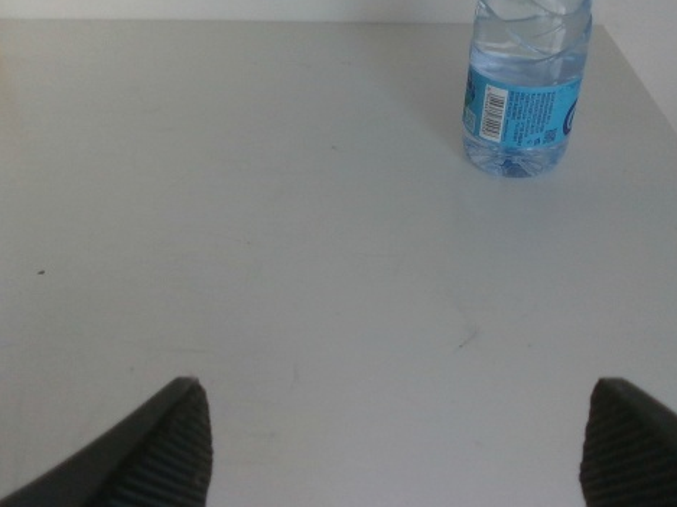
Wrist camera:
From the end effector fingertips to the blue-capped bottle at pixel (531, 28) it is 11 in.
